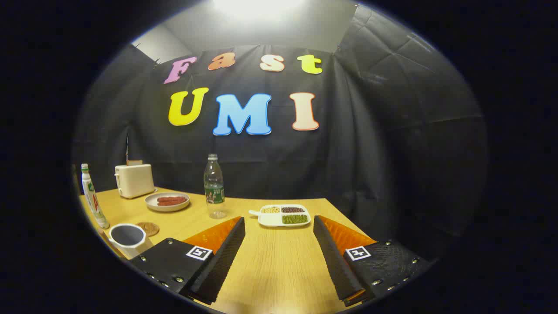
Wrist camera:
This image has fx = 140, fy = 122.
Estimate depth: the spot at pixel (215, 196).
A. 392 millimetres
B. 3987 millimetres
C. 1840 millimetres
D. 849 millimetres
A. 392 millimetres
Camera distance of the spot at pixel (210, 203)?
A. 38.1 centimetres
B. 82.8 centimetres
A. 38.1 centimetres
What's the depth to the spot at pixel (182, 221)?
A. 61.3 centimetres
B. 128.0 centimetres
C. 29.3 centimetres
C. 29.3 centimetres
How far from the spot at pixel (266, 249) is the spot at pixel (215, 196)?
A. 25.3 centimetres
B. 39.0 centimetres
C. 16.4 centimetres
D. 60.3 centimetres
A. 25.3 centimetres
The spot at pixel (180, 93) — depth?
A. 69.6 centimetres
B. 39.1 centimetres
A. 69.6 centimetres
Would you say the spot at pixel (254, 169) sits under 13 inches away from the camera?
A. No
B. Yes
A. No
